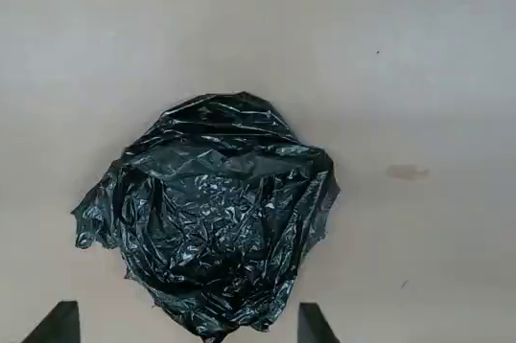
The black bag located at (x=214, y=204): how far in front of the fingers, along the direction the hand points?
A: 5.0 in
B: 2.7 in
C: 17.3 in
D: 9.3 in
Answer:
C: 17.3 in
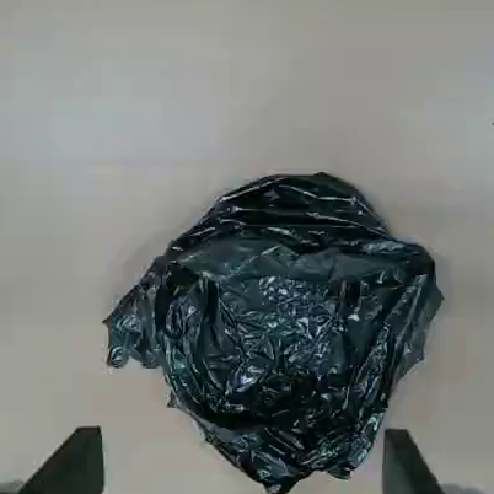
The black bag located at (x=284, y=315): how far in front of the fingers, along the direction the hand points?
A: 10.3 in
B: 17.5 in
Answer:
B: 17.5 in
